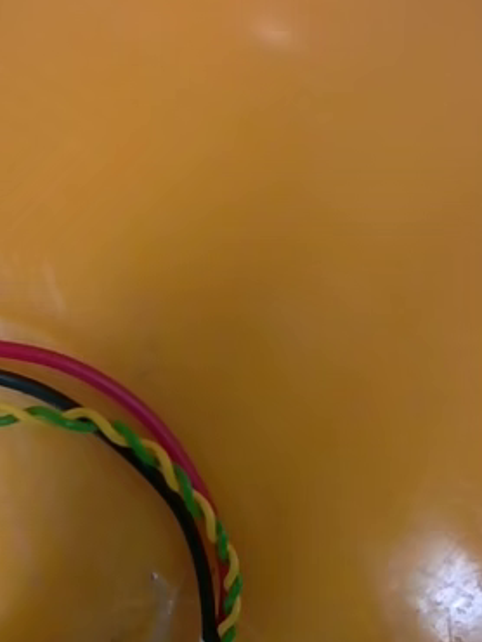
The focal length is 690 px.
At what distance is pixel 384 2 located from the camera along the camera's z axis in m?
0.074

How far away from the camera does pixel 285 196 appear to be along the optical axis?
79mm

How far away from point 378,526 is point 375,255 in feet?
0.124

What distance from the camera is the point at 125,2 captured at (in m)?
0.072

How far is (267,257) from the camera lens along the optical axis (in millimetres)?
82

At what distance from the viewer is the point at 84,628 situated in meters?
0.096

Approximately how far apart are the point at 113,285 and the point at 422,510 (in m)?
0.051

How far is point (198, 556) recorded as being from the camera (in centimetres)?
9.0

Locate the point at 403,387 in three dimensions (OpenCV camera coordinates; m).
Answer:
(0.020, 0.008, 0.088)

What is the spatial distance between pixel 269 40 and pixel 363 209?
2.1cm

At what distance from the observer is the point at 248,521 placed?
9.2cm

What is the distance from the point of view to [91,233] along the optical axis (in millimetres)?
79

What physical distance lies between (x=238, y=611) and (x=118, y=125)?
66 mm

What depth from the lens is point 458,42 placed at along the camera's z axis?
0.249 ft

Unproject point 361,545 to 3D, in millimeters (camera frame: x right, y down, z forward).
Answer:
(17, 31, 95)

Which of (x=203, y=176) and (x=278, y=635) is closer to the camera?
(x=203, y=176)

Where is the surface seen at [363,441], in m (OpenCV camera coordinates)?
(0.016, 0.016, 0.090)

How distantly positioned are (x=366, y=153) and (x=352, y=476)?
0.041 metres

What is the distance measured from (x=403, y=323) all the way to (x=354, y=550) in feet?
0.109
